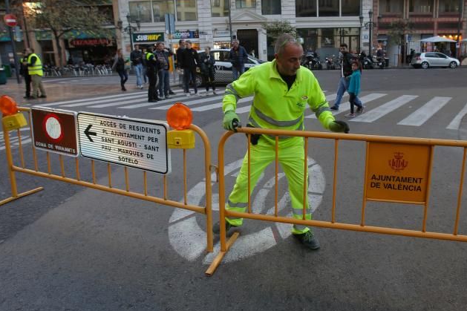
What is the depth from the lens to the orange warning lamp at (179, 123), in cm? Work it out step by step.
Edges: (179, 102), (181, 148)
True span across the line of sight ≈ 38.0 cm
Span in the image = √((181 - 179)² + (148 - 102)²) = 46 px
Focal length ≈ 370 px
Depth = focal length × true span / span in the image = 370 × 38.0 / 46 = 305.7 cm
